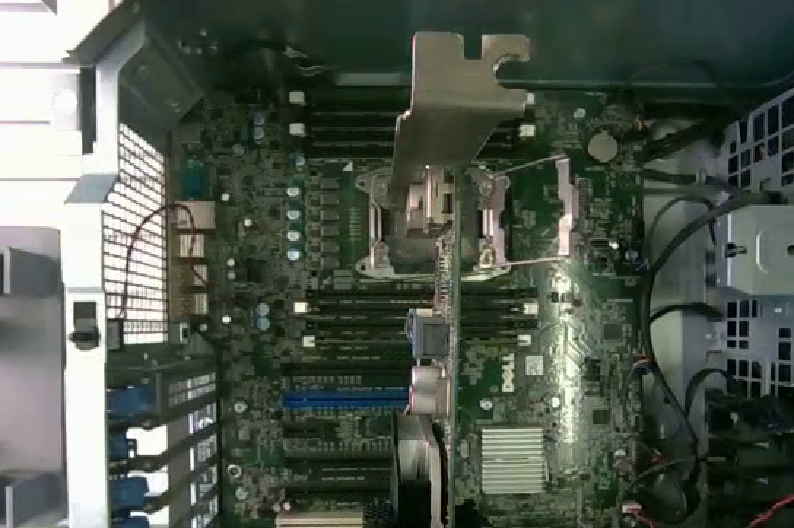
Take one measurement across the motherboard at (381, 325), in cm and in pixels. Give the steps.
Actual size ~ 28.7 cm
Endpoints: (207, 334), (634, 312)
Apparent size = sqrt((634 - 207)**2 + (334 - 312)**2) = 428 px
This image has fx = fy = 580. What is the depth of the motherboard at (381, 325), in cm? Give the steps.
Distance = focal length * actual size / apparent size = 580 * 28.7 / 428 = 38.9 cm
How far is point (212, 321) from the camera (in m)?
0.379
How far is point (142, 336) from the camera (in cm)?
30.5
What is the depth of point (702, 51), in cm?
33.6
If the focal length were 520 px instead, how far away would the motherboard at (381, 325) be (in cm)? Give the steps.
Distance = focal length * actual size / apparent size = 520 * 28.7 / 428 = 34.9 cm
